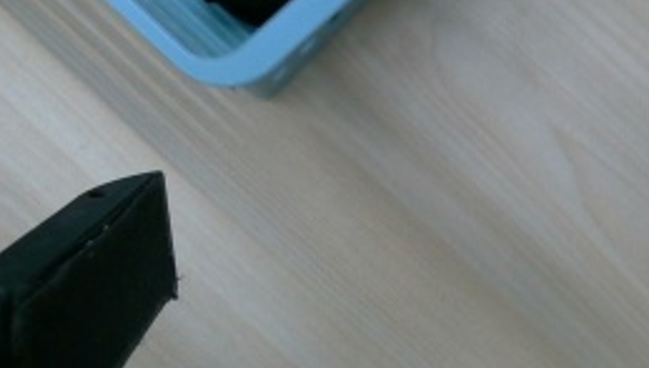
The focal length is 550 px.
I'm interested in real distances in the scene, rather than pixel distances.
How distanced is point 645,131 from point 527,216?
66mm

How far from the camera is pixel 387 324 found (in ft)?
0.766

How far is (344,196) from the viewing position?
0.236 meters

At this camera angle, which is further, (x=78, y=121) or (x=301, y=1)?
(x=78, y=121)

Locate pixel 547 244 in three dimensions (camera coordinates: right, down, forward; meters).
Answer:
(0.097, 0.026, 0.229)

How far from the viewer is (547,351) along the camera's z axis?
22.8 cm

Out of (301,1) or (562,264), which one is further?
(562,264)

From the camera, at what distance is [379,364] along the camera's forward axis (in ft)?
0.765

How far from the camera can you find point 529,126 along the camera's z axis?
0.231 m

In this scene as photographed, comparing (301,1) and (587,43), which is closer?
(301,1)

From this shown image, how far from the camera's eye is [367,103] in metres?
0.236

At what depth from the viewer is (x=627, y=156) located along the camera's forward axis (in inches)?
8.94

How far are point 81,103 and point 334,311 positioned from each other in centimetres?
14.0

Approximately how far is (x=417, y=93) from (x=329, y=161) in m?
0.048

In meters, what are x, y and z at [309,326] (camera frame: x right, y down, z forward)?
(-0.005, 0.060, 0.236)

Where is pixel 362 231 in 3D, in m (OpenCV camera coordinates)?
(0.017, 0.020, 0.235)

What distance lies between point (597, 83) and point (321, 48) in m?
0.123

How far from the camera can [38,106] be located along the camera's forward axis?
0.246 m

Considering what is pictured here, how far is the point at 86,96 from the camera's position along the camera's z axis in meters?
0.245

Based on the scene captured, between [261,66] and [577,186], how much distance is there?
0.152 m

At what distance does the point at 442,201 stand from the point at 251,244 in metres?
0.083
